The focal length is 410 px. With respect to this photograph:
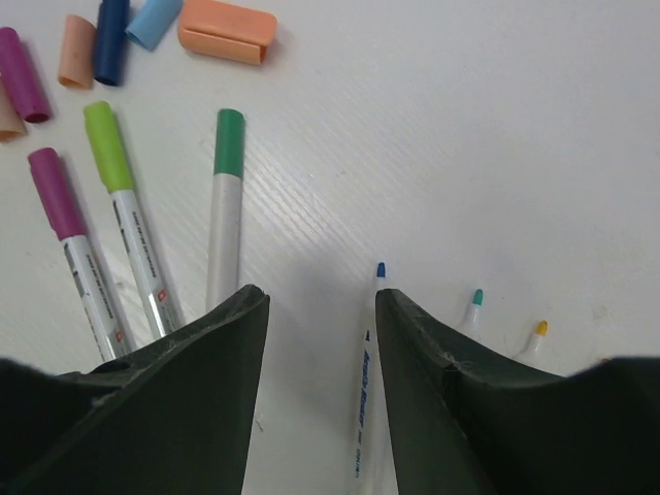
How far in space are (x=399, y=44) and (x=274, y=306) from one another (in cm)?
14.0

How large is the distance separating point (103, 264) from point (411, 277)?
5.63 inches

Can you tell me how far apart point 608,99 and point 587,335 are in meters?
0.118

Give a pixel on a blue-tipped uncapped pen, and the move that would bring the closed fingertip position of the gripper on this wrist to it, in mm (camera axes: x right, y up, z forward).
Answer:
(364,387), offset (20, -47, 38)

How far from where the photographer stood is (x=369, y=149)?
0.194 meters

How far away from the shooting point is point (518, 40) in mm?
200

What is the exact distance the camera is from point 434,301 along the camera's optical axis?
0.191m

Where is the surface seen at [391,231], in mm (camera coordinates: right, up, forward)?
(30, 6, 192)

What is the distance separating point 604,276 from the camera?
7.66 inches

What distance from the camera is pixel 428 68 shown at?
19.7 centimetres

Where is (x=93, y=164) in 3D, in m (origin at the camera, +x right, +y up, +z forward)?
(-0.109, 0.037, 0.188)

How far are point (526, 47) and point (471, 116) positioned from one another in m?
0.046

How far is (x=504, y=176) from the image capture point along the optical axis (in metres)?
0.196

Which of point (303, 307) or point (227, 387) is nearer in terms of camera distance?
point (227, 387)

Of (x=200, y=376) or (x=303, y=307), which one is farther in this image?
(x=303, y=307)

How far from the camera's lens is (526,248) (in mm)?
194

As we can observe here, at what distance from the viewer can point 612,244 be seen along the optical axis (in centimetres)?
19.6
